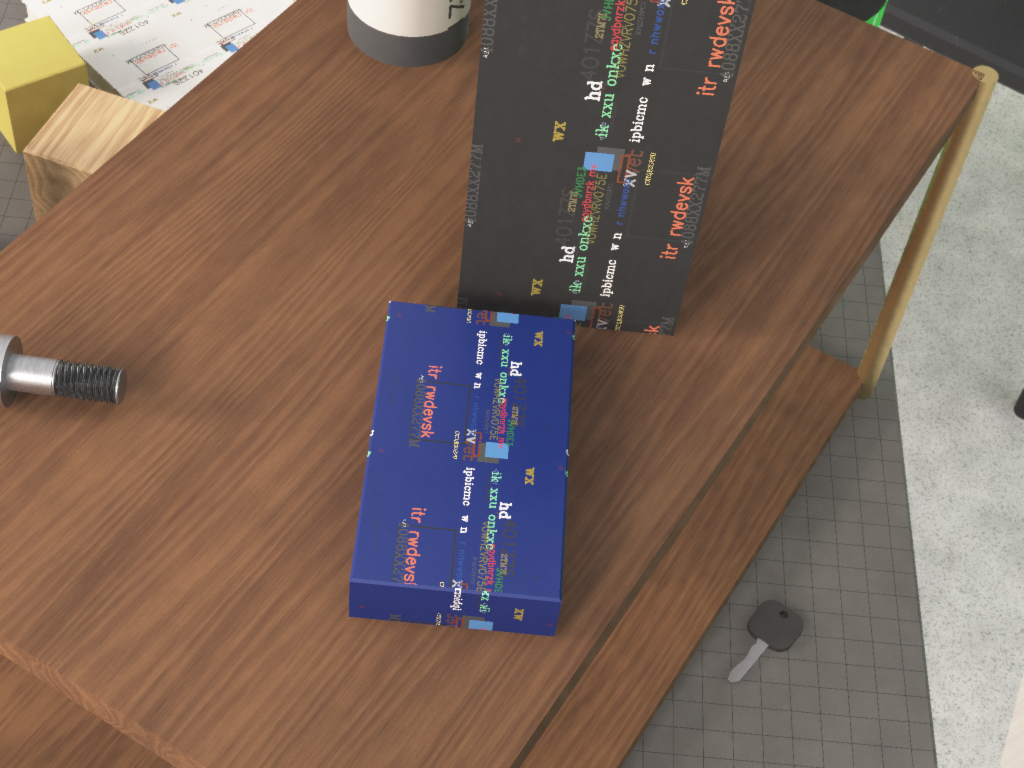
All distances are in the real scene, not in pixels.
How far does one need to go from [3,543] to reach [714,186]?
0.28m

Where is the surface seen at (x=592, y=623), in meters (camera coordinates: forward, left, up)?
(0.510, -0.024, -0.072)

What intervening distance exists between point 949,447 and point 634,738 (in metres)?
1.40

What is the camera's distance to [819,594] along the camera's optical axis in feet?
2.52

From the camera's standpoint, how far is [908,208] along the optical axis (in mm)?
2274

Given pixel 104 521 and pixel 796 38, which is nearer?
pixel 104 521

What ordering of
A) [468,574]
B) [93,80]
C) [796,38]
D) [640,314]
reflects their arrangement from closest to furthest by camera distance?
[468,574]
[640,314]
[796,38]
[93,80]

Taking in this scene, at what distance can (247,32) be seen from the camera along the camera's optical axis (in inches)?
37.55

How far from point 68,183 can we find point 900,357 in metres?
1.45

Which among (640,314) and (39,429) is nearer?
(39,429)

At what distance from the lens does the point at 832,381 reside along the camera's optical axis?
32.73 inches

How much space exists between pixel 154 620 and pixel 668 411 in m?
0.18

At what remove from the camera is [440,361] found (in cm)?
54.2

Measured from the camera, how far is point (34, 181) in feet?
2.76

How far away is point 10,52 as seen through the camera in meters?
0.88

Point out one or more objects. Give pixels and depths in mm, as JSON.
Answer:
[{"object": "bolt", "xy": [55, 376], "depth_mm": 531}, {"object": "block", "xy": [35, 78], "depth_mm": 872}]

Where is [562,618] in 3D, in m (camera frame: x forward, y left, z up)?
(0.511, -0.015, -0.070)

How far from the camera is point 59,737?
0.68 metres
